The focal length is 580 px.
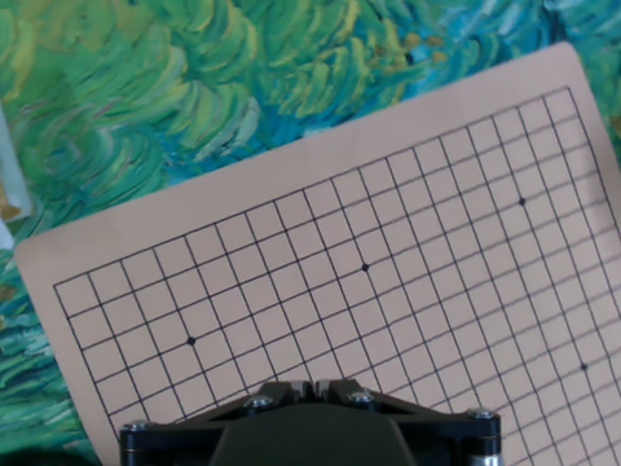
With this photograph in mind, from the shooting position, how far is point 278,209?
1.390 ft

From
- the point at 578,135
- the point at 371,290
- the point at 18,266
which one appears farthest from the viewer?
the point at 578,135

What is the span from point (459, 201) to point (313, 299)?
0.136 m

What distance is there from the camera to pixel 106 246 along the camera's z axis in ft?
1.321

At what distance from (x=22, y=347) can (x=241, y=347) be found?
0.475 ft

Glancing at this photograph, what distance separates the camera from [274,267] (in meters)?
0.423

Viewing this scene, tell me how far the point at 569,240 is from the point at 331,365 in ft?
0.702

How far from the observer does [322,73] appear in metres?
0.431

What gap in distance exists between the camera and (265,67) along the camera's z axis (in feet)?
1.390

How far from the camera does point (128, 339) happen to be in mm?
404

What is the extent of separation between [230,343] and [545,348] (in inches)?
9.67

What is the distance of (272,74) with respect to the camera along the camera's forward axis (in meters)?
0.425

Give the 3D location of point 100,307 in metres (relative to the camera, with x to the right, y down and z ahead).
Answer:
(-0.144, 0.051, 0.401)

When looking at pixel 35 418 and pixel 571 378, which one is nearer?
pixel 35 418

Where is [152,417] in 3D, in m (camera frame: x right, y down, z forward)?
(-0.110, 0.128, 0.406)

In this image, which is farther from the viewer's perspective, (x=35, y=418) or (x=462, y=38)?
(x=462, y=38)

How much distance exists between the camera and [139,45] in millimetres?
409

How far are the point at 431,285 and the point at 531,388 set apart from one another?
116 mm

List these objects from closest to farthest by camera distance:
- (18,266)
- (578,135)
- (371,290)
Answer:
(18,266) → (371,290) → (578,135)

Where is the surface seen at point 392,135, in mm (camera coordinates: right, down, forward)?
(62, -73, 440)

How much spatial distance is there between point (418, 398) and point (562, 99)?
0.259 meters

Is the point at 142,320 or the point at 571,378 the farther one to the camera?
the point at 571,378

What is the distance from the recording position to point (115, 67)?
0.406 m
